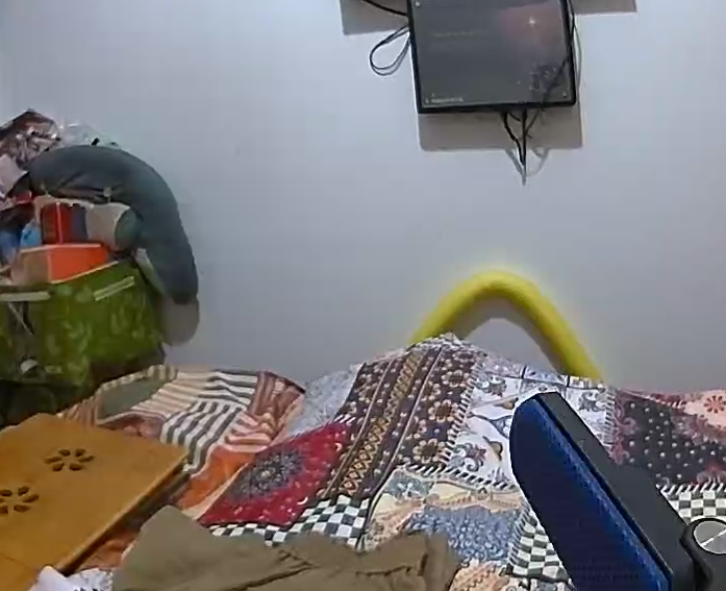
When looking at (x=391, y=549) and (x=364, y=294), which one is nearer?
(x=391, y=549)

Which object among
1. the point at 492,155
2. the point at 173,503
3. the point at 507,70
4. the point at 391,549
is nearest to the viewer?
the point at 391,549

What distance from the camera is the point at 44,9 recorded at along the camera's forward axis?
1.818 m

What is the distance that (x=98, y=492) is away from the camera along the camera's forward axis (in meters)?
0.848

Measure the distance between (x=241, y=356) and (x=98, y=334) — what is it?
1.514 feet

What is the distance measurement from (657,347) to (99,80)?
1825mm

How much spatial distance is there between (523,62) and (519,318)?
641mm

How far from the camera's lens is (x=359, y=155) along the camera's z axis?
167.3cm

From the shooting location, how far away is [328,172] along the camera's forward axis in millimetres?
1710

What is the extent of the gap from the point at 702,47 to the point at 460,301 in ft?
2.946

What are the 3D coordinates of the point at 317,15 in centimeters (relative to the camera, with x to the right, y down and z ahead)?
(-10.4, -73.8, 159.2)

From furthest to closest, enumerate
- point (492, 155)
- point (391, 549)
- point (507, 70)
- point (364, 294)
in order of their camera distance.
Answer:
1. point (364, 294)
2. point (492, 155)
3. point (507, 70)
4. point (391, 549)

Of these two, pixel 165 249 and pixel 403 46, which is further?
pixel 165 249

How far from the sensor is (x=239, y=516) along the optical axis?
2.477 ft

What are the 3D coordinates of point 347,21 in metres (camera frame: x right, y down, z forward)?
(-0.024, -0.709, 1.578)

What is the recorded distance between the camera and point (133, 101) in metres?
1.813

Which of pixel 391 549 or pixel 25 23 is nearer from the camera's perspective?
pixel 391 549

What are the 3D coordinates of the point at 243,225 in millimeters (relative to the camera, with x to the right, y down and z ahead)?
(-343, -200, 1820)

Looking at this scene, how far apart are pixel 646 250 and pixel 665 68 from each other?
0.448 m

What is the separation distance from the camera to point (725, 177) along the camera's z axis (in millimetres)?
1415

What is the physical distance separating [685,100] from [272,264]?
121.0cm

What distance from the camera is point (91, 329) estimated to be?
5.318 ft

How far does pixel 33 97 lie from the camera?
1916mm
